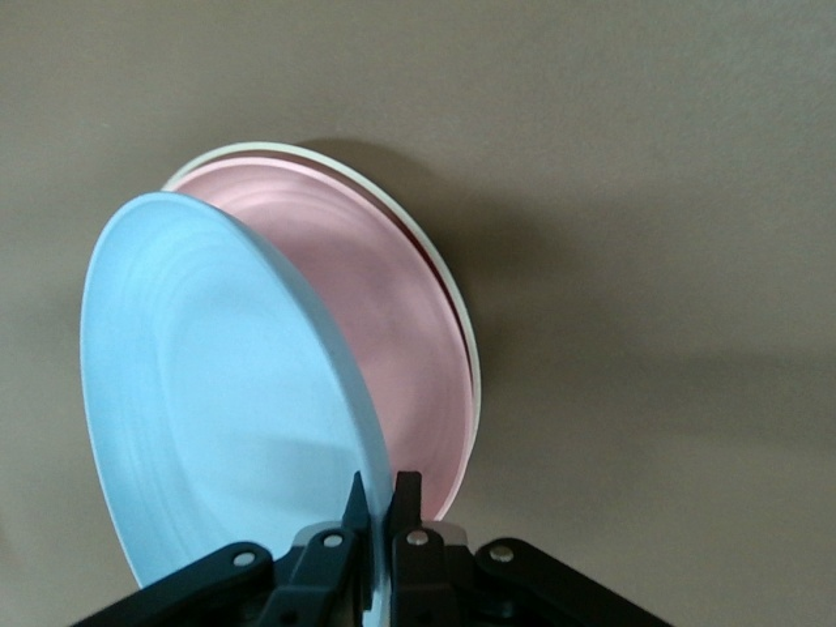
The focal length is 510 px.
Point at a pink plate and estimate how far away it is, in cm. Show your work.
Location: (384, 284)
Endpoints: (243, 145), (473, 438)
Size in the image = sqrt((473 - 243)^2 + (438 - 145)^2) = 372 px
Real size: about 16.1 cm
Depth = focal length * real size / size in the image = 510 * 16.1 / 372 = 22.1 cm
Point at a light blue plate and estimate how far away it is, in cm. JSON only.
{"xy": [233, 421], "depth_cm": 21.1}
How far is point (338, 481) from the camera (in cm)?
18.2
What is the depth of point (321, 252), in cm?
21.9
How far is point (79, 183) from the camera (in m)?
0.30
